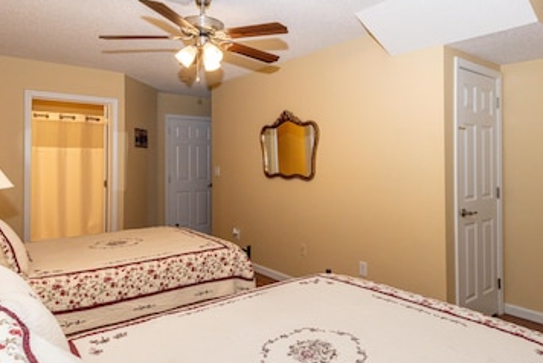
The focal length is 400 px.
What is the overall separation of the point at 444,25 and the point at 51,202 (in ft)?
15.2

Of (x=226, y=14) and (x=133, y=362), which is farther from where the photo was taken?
(x=226, y=14)

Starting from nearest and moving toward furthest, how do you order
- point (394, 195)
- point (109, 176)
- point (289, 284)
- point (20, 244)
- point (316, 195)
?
point (289, 284), point (20, 244), point (394, 195), point (316, 195), point (109, 176)

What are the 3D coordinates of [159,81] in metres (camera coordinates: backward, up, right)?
(-5.30, 1.30, -1.42)

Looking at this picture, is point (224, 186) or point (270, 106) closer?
point (270, 106)

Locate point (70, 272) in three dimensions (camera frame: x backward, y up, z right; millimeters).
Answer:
(-2642, -560, -1234)

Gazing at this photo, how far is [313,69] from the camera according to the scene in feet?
12.9

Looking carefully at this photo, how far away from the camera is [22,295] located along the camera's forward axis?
53.0 inches

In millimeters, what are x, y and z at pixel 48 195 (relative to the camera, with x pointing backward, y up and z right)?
(-4989, -160, -2607)

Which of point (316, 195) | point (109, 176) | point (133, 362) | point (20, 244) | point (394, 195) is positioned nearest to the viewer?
point (133, 362)

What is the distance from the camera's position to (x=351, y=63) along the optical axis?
3569 mm

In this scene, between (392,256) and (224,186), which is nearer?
(392,256)

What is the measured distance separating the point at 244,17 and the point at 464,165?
2040 millimetres

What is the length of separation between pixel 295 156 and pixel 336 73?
37.1 inches

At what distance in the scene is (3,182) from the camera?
197 centimetres

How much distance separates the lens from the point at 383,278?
11.1 ft

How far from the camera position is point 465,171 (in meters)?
3.08

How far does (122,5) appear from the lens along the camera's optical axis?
113 inches

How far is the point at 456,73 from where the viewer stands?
297 cm

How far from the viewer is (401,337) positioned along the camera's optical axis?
152 cm

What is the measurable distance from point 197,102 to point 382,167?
3.74 m

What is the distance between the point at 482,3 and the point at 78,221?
4.89 meters

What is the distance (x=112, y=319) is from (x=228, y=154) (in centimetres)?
286
